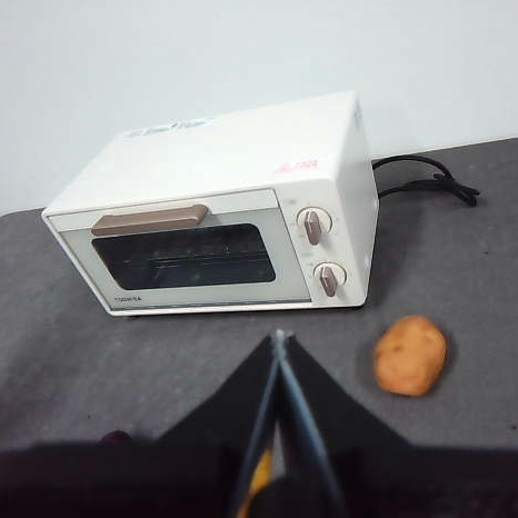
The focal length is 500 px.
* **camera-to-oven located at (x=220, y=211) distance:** 0.534 m
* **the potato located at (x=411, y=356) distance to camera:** 0.478 m
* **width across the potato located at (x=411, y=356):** 0.070 m
